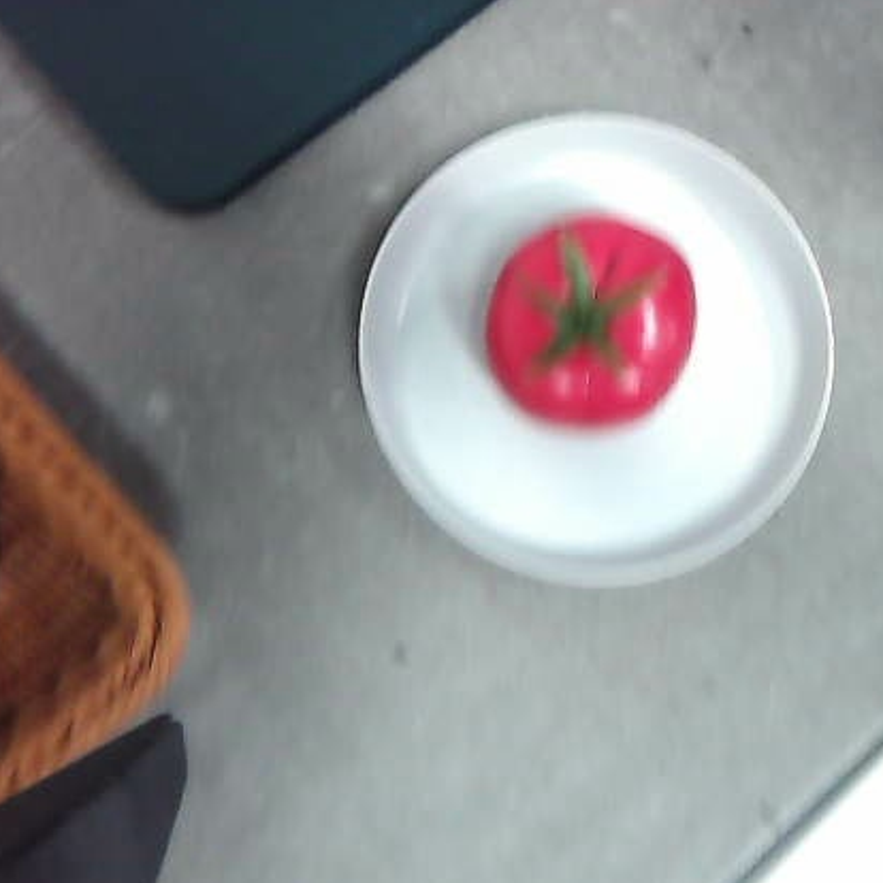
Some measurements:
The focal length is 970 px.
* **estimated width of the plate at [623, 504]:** 7.4 inches
